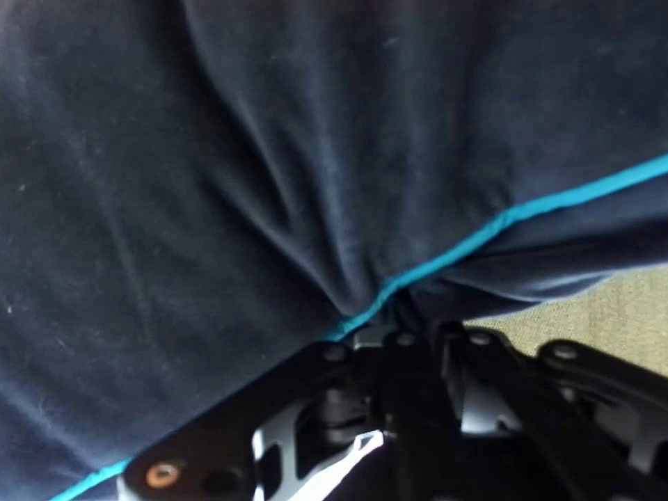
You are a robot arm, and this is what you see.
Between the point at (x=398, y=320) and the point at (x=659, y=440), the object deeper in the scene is the point at (x=398, y=320).
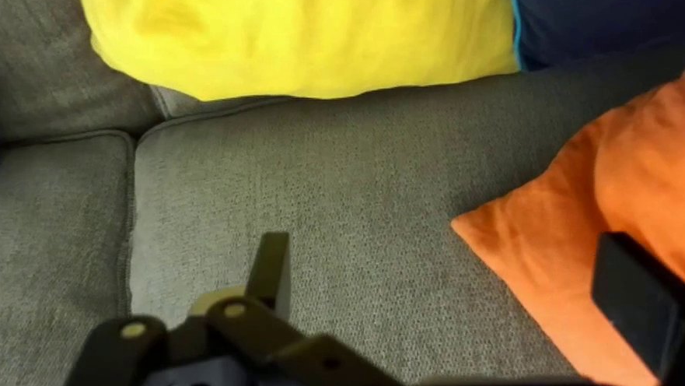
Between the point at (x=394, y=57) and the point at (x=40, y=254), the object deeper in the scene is the point at (x=40, y=254).
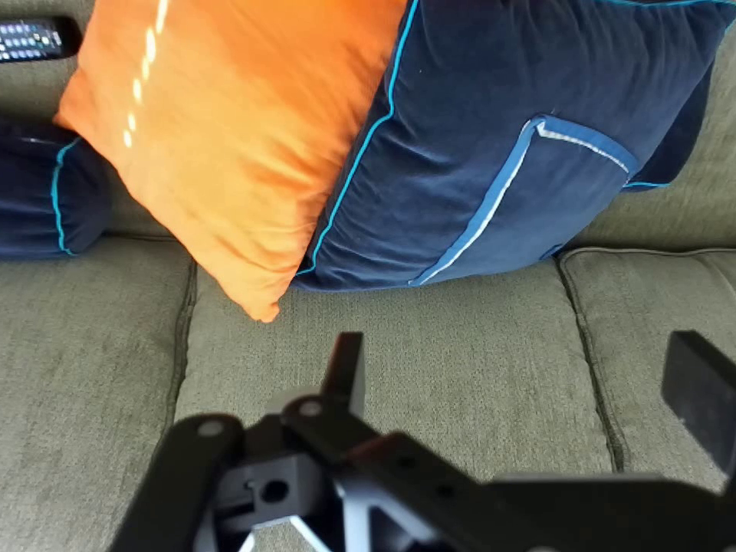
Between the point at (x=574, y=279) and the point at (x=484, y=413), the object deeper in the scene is the point at (x=574, y=279).
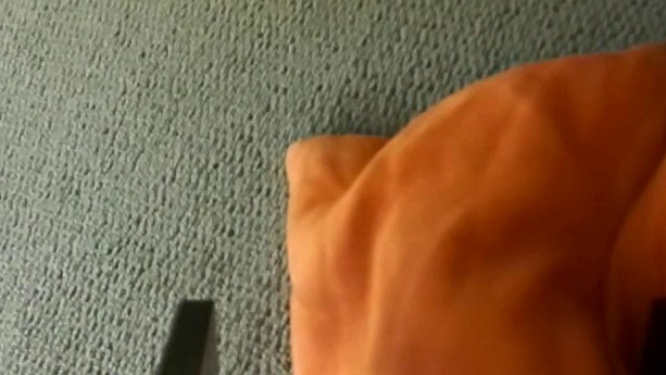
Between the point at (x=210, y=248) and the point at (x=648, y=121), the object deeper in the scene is the point at (x=210, y=248).
